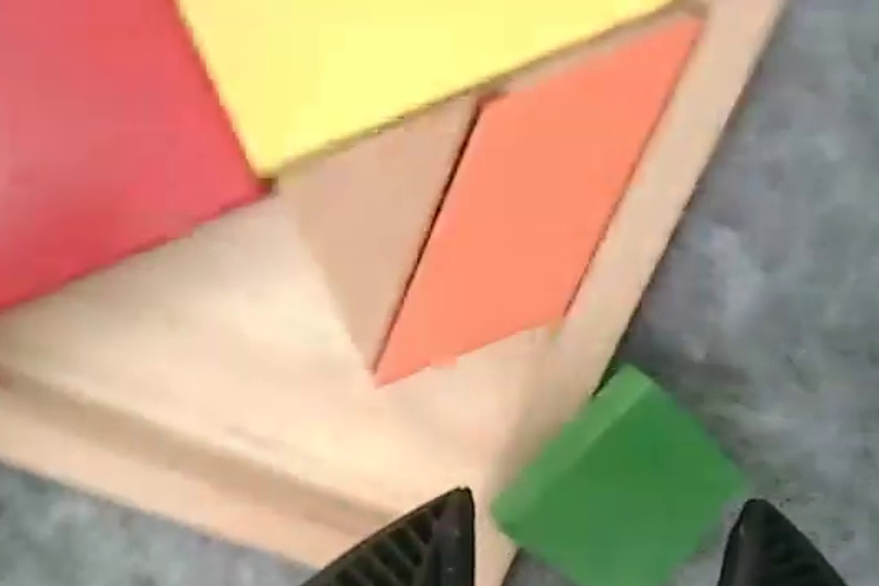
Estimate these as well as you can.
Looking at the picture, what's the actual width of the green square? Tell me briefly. I'd estimate 1.4 inches.
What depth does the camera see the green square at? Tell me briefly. The depth is 5.2 inches.
